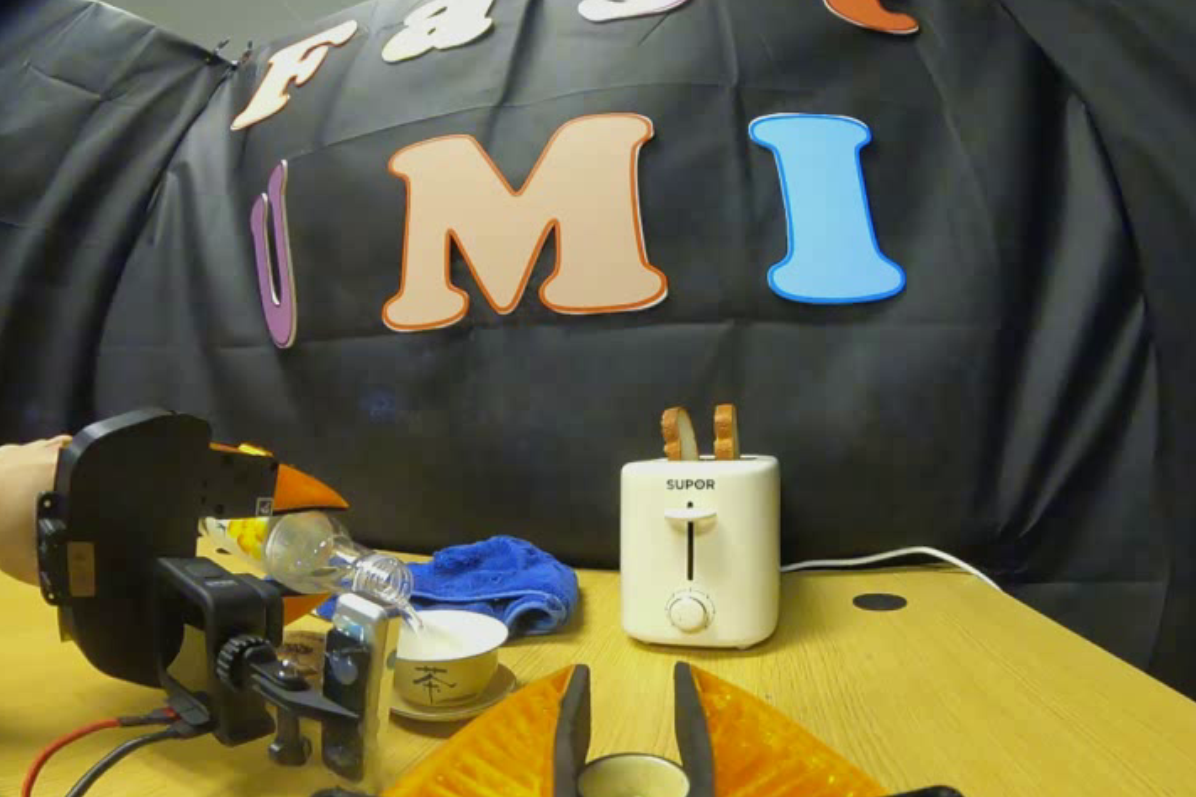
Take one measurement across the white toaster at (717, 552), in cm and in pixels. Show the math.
Real span ≈ 12.5 cm
Edges: (619, 552), (777, 552)
Span in pixels = 777 − 619 = 158 px
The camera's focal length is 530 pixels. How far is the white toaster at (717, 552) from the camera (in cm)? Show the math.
Distance = focal length × real span / span in pixels = 530 × 12.5 / 158 = 41.9 cm
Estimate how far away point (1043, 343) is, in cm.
50.5
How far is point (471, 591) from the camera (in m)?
0.452
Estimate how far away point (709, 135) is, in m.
0.584
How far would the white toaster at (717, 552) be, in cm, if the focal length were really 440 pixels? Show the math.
Distance = focal length × real span / span in pixels = 440 × 12.5 / 158 = 34.8 cm
